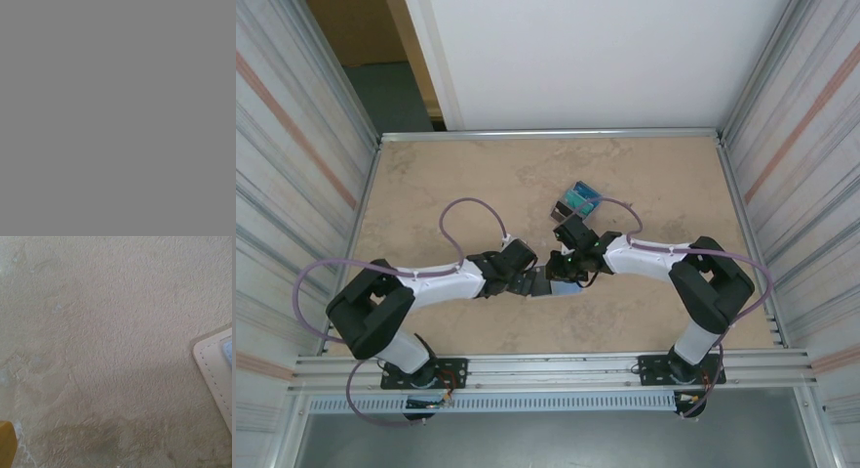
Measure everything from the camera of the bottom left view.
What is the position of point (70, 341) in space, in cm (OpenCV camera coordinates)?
(-2.2, -0.5, 11.2)

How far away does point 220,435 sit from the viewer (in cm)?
9.9

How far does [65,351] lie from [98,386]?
0.02 m

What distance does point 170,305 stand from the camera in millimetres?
104

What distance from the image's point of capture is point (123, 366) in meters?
0.11

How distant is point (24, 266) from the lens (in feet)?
0.39

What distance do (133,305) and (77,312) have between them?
0.091 feet

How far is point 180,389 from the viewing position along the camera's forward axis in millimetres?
102

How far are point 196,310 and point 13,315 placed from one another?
0.299ft

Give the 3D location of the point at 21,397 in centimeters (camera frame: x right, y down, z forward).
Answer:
(-4.7, 2.3, 11.6)

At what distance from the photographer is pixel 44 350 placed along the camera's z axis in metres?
0.12

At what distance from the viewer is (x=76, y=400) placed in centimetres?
11.1

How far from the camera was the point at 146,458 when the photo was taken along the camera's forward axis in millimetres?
104

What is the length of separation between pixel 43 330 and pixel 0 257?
1.86 inches

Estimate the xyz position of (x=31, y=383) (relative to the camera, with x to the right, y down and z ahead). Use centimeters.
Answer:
(-4.2, 1.6, 11.5)

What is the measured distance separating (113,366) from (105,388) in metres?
0.01

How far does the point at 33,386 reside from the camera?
0.378 ft
